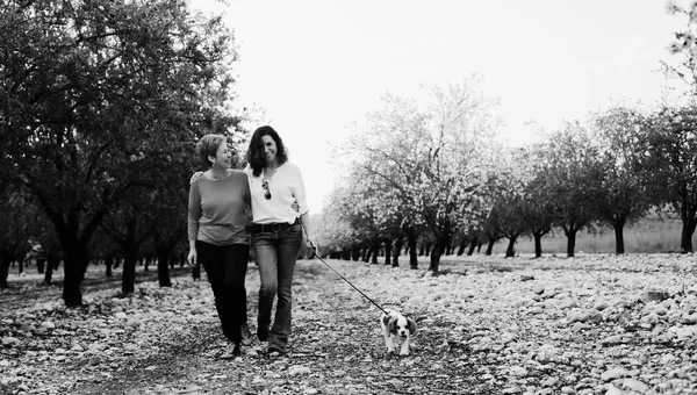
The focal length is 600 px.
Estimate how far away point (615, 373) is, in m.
6.000
